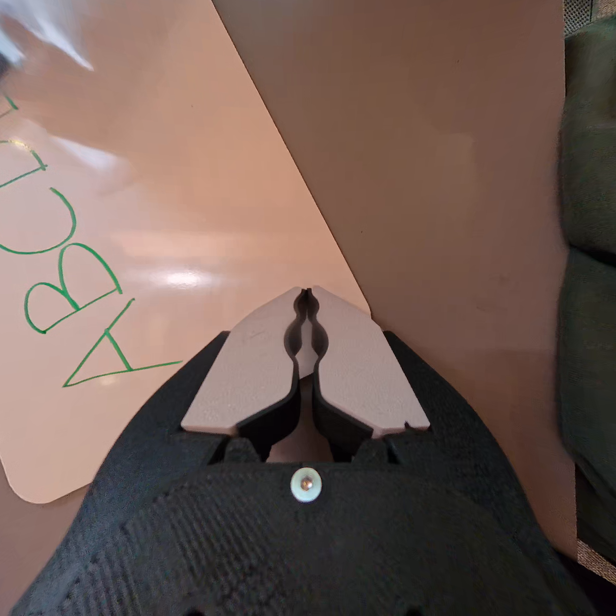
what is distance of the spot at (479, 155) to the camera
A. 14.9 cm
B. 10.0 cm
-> A.
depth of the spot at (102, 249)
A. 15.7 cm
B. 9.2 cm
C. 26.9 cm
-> A.
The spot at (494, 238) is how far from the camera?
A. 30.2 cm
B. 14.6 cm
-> B.
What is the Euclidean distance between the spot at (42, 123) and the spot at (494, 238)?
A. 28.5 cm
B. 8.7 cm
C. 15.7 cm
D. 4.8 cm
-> A.
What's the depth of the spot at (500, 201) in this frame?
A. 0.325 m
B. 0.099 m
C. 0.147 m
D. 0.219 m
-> C.
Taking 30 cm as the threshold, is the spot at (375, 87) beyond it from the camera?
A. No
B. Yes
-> A.
